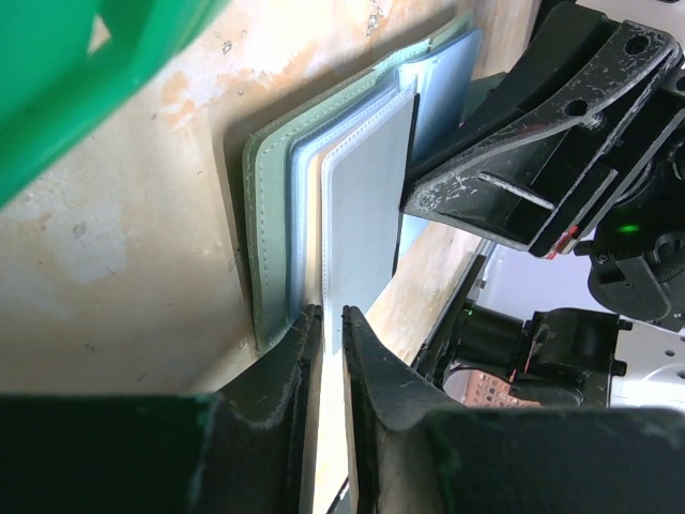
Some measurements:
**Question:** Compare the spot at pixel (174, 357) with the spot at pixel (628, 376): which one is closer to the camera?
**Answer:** It looks like the spot at pixel (174, 357) is nearer.

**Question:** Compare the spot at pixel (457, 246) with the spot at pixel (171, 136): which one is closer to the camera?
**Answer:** It looks like the spot at pixel (171, 136) is nearer.

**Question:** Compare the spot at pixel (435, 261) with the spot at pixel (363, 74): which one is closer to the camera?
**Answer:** It looks like the spot at pixel (363, 74) is nearer.

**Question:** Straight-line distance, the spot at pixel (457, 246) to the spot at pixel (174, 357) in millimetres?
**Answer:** That's roughly 324 millimeters.

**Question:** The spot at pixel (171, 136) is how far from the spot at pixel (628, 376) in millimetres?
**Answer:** Straight line: 405 millimeters.

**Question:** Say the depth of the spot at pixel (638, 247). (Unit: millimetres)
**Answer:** Approximately 277 millimeters.

